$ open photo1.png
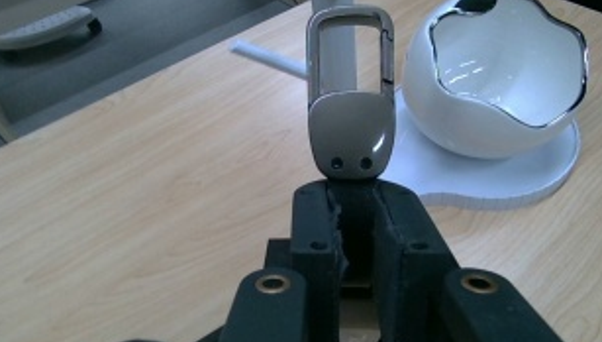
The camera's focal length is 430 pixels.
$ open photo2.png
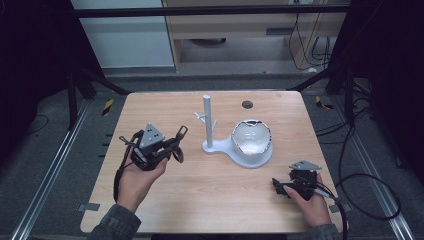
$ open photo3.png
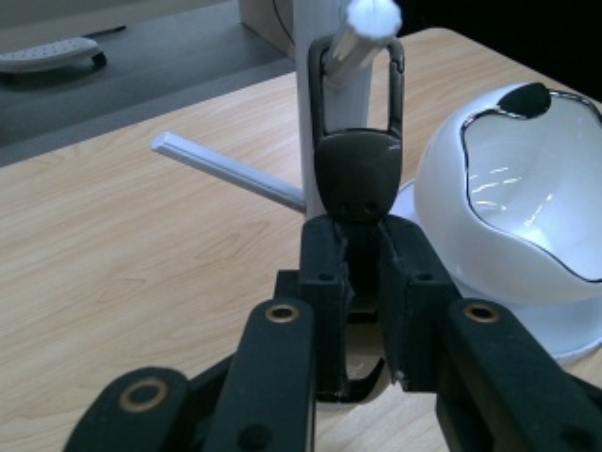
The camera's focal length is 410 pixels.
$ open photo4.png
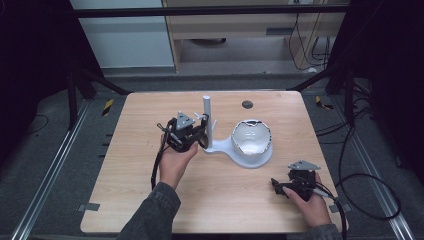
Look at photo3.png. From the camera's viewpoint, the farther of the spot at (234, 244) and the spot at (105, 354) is the spot at (234, 244).
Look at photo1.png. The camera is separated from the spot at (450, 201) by 332 millimetres.
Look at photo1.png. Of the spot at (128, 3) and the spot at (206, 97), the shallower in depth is the spot at (206, 97).
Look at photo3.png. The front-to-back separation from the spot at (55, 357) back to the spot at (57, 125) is 1127 millimetres.
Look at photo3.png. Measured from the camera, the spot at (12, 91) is 1520 millimetres away.
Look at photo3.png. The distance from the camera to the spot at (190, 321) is 264 millimetres.
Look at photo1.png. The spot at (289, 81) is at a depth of 465 millimetres.
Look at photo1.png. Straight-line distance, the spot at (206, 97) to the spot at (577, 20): 428 millimetres.
